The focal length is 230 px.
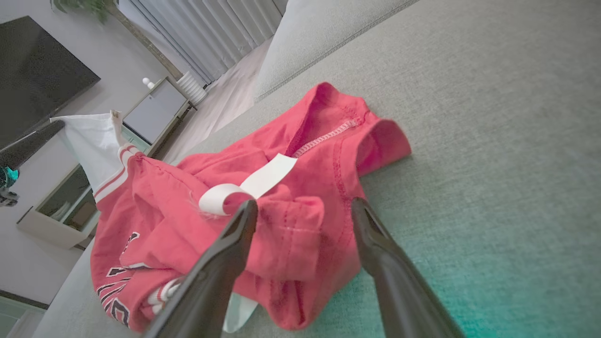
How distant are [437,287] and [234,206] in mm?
101

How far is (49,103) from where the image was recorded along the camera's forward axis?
70.60 inches

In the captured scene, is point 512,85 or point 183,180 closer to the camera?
point 512,85

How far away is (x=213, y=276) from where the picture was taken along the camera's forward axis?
0.230 feet

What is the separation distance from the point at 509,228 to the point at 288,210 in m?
0.091

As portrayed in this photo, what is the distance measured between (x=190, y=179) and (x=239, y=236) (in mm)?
110

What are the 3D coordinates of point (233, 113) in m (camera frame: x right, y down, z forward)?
(-0.552, -0.604, 1.878)

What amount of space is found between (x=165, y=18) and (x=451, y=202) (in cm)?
428.3

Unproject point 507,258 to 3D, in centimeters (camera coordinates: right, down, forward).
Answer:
(7.9, 2.7, 8.6)

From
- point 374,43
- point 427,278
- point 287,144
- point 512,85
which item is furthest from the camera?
point 374,43

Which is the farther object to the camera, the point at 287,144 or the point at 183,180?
the point at 287,144

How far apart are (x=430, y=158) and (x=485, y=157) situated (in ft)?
0.080

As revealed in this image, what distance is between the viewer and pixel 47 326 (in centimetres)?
34.1

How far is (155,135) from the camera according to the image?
229.0 centimetres

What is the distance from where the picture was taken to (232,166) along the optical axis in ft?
0.604

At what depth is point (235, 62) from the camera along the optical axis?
3493 millimetres

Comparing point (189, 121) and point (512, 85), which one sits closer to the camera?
point (512, 85)

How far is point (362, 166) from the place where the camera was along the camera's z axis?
13.5 centimetres

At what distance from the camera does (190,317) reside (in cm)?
5.8

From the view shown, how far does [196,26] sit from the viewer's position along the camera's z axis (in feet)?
10.383

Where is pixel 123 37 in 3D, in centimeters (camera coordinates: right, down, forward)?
(-215.8, -182.5, 270.8)

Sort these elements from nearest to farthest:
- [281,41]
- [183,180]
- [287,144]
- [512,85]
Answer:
[512,85] → [183,180] → [287,144] → [281,41]

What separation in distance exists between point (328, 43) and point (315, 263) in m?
0.504
